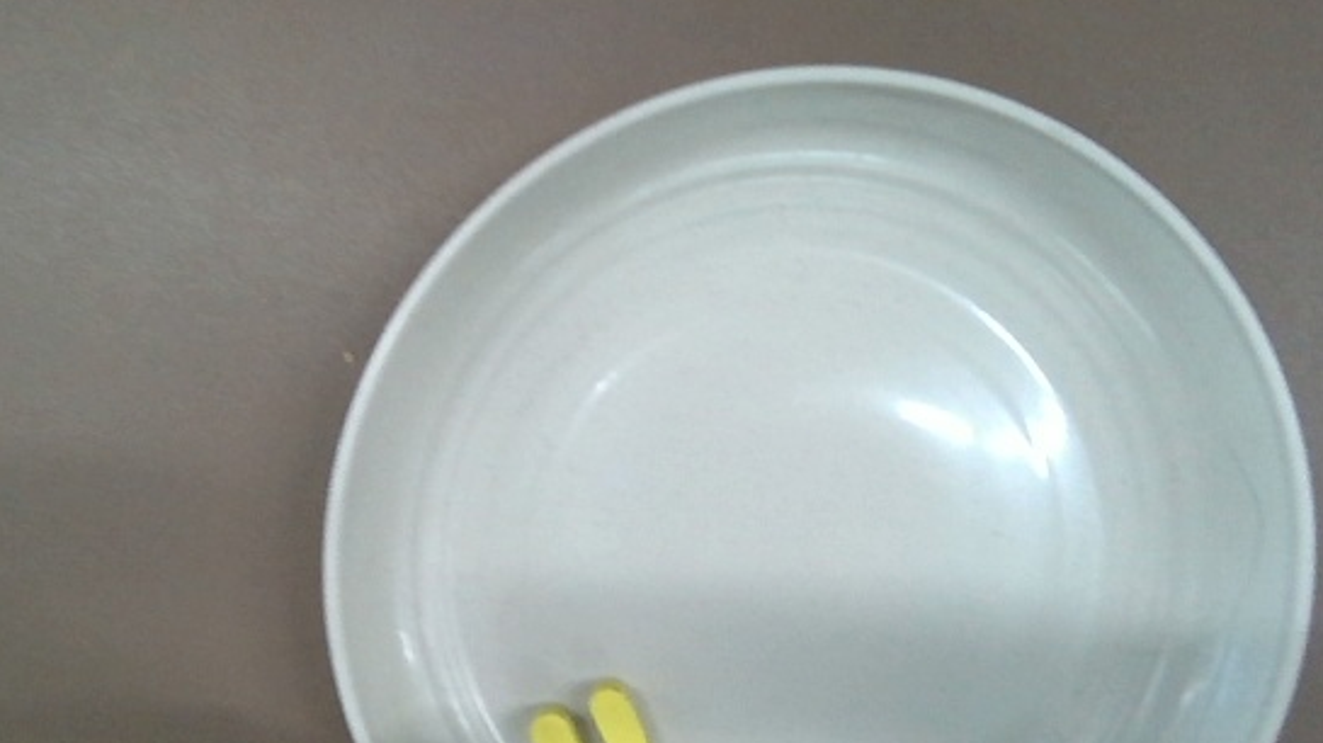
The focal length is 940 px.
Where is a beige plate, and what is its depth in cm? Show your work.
Pixel: (870, 343)
Opposite edges: (325, 601), (1307, 472)
Apparent size = sqrt((1307 - 325)^2 + (601 - 472)^2) = 990 px
True size ≈ 19.8 cm
Depth = focal length * true size / apparent size = 940 * 19.8 / 990 = 18.8 cm
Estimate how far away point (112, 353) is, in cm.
21.0
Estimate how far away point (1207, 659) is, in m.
0.198
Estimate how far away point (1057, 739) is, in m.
0.208
